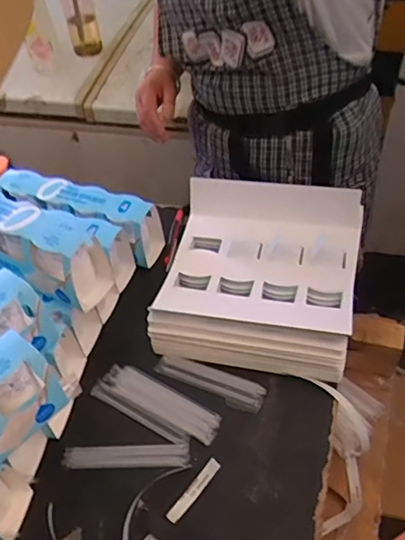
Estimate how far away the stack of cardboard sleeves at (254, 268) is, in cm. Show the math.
Opposite edges: (148, 309), (352, 309)
Physical size ~ 30.6 cm
Apparent size = 352 - 148 = 204 px
Focal length ~ 520 px
Distance = focal length * physical size / apparent size = 520 * 30.6 / 204 = 78.0 cm
